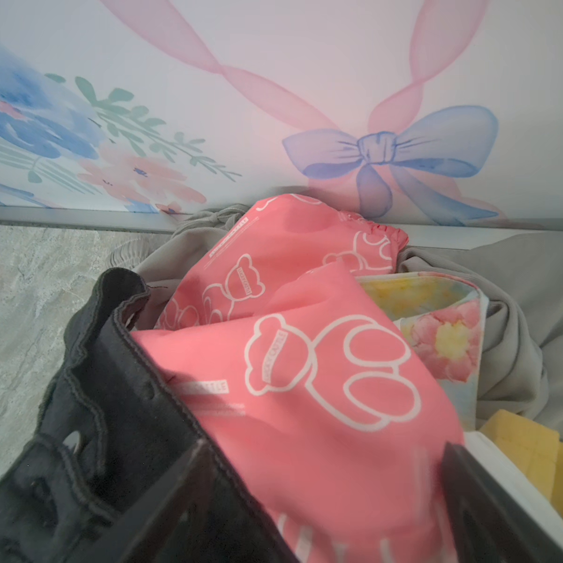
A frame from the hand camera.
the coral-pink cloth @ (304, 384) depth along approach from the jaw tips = 0.022 meters
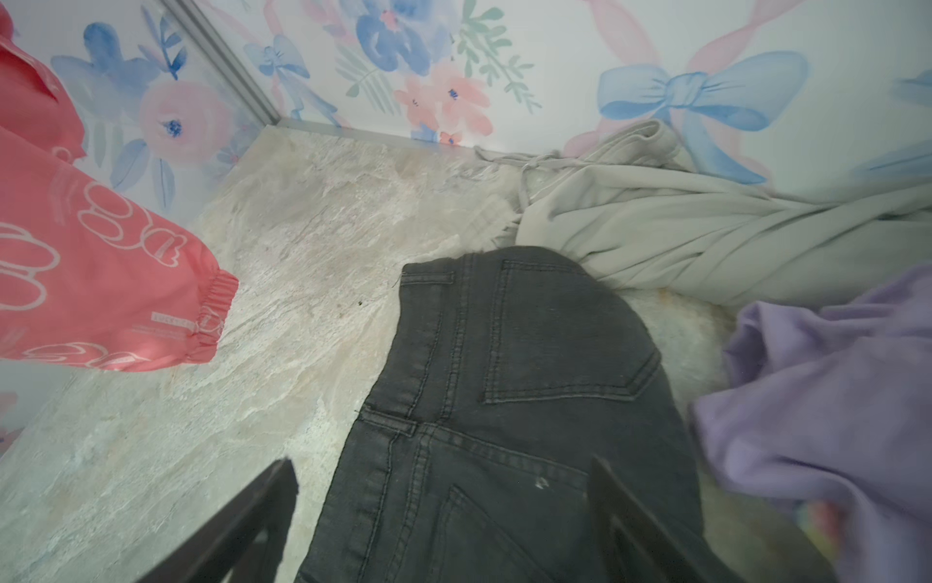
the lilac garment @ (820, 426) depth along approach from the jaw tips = 0.061 meters
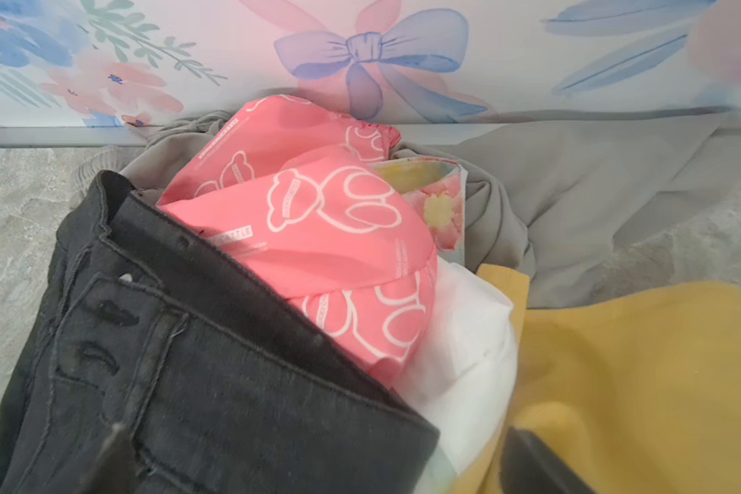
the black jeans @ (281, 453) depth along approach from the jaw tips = 0.047 meters
